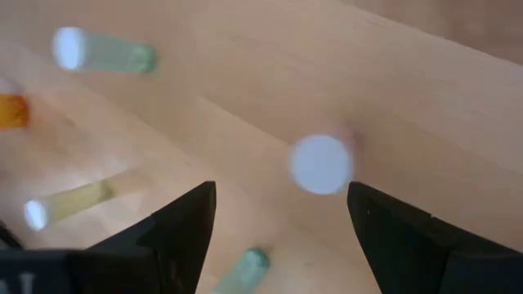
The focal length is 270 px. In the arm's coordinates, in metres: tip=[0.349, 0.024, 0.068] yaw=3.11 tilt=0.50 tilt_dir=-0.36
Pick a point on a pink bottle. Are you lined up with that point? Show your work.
Pink bottle: at (321, 163)
Where the gripper would land: (300, 182)
Offset right in the image ≈ 0.010 m
Offset up in the image ≈ 0.010 m
Image right, in the arm's axes = (cos(yaw), sin(yaw)) = (cos(3.11), sin(3.11)) = (-1.000, 0.032)
Image up, in the arm's axes = (-sin(yaw), cos(yaw)) = (-0.032, -1.000)
Move = offset right × image right + offset up × image up = 0.010 × (-1.000, 0.032) + 0.010 × (-0.032, -1.000) = (-0.010, -0.010) m
Goal = tip + move = (0.349, 0.024) + (-0.010, -0.010) = (0.339, 0.014) m
Distance to move = √((-0.010)² + (-0.010)²) = 0.014 m
Lined up (within 0.02 m)? 0.014 < 0.02, so yes
